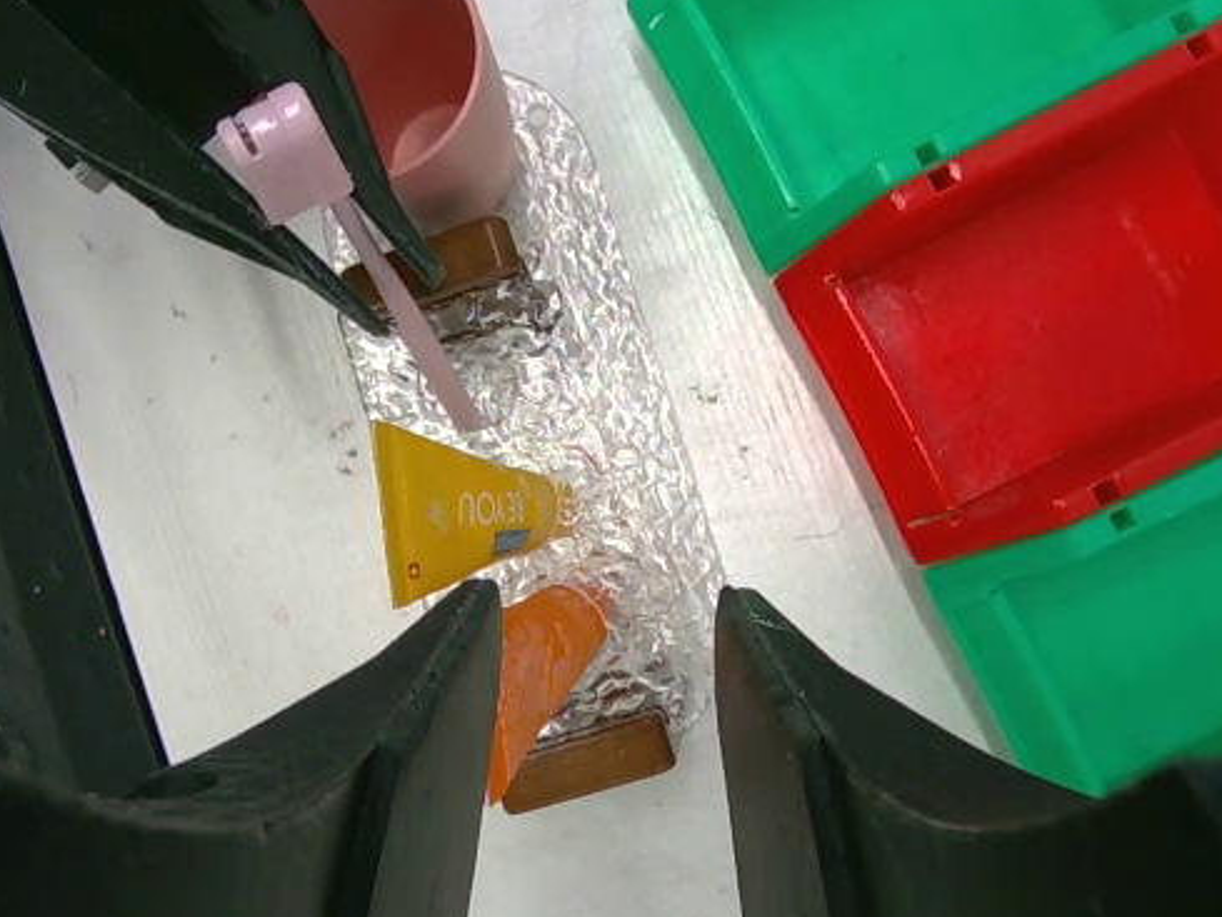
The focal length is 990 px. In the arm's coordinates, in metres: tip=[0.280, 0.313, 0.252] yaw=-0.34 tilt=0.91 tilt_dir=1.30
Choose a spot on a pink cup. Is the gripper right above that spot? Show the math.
Pink cup: at (391, 3)
Where the gripper would land: (661, 554)
Gap right in the picture ≈ -0.090 m
Gap up in the picture ≈ 0.188 m
Picture right, in the arm's axes = (cos(yaw), sin(yaw)) = (cos(-0.34), sin(-0.34)) = (0.943, -0.333)
Picture up, in the arm's axes = (-sin(yaw), cos(yaw)) = (0.333, 0.943)
Move = gap right · picture right + gap up · picture up = -0.090 · (0.943, -0.333) + 0.188 · (0.333, 0.943) = (-0.022, 0.207) m
Target = tip + move = (0.280, 0.313) + (-0.022, 0.207) = (0.258, 0.520) m
Length of the move = √((-0.022)² + 0.207²) = 0.208 m
Lined up (within 0.02 m)? 0.208 ≥ 0.02, so no
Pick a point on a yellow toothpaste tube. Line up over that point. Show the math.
Yellow toothpaste tube: at (463, 513)
Where the gripper would land: (661, 554)
Gap right in the picture ≈ -0.050 m
Gap up in the picture ≈ 0.015 m
Picture right, in the arm's axes = (cos(yaw), sin(yaw)) = (cos(-0.34), sin(-0.34)) = (0.943, -0.333)
Picture up, in the arm's axes = (-sin(yaw), cos(yaw)) = (0.333, 0.943)
Move = gap right · picture right + gap up · picture up = -0.050 · (0.943, -0.333) + 0.015 · (0.333, 0.943) = (-0.042, 0.031) m
Target = tip + move = (0.280, 0.313) + (-0.042, 0.031) = (0.238, 0.344) m
Length of the move = √((-0.042)² + 0.031²) = 0.052 m
Lined up already (within 0.02 m)? 0.052 ≥ 0.02, so no
